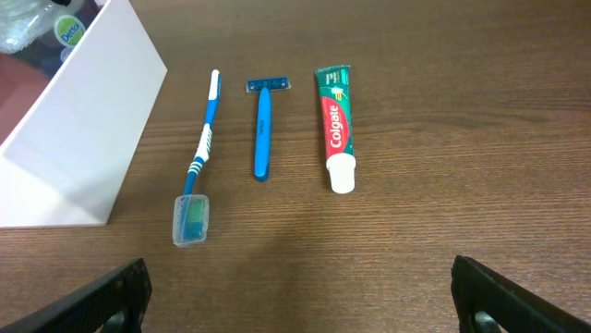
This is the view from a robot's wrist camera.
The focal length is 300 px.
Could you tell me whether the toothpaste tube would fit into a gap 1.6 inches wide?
Yes
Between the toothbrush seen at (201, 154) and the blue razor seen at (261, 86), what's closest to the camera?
The toothbrush
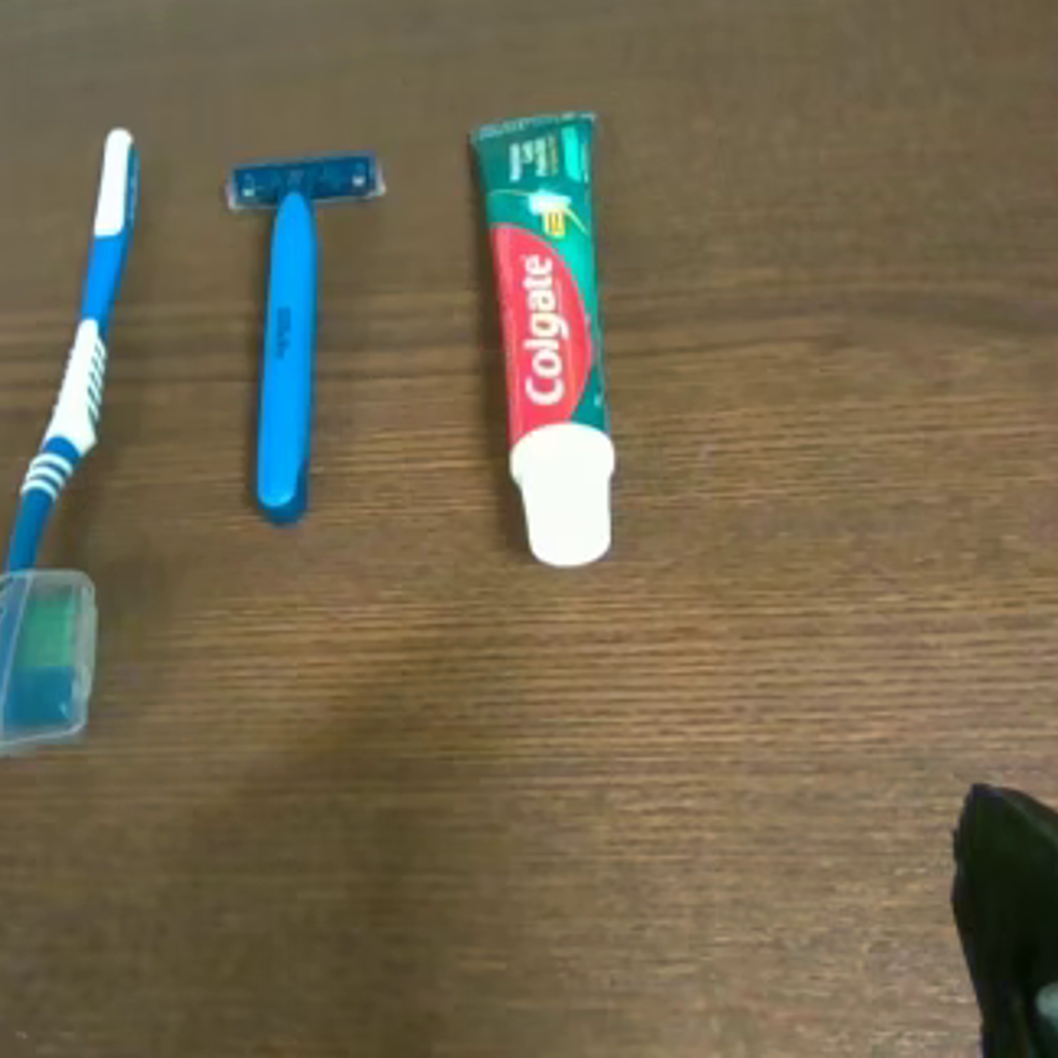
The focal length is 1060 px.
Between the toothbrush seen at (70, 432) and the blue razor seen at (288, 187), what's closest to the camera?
The toothbrush
